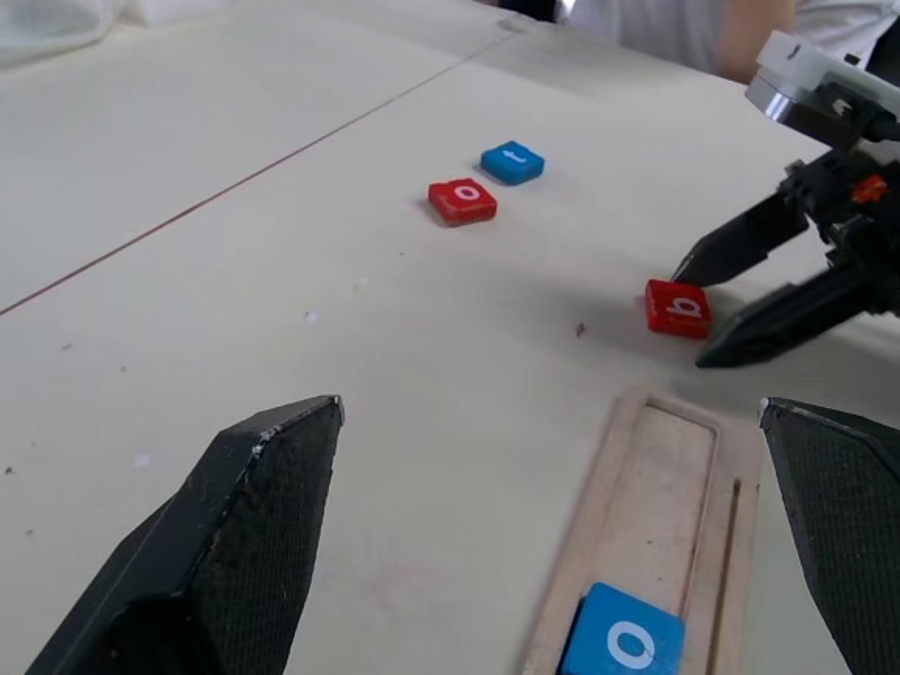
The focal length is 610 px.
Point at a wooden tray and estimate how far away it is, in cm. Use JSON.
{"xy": [663, 526], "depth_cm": 21.0}
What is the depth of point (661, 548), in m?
0.204
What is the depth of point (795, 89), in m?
0.230
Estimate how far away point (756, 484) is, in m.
0.230
